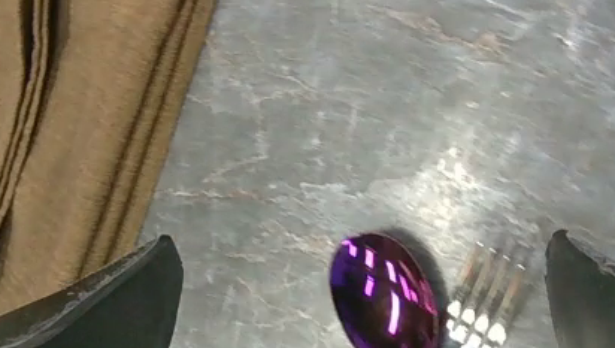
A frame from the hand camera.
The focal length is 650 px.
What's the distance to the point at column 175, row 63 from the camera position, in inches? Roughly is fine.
About 12 in

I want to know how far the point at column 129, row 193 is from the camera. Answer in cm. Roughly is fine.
About 31 cm

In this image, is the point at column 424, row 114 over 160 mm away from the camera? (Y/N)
Y

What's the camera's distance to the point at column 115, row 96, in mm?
About 299 mm

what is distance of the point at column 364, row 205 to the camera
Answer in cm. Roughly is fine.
About 25 cm

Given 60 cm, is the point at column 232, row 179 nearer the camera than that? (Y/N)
Y

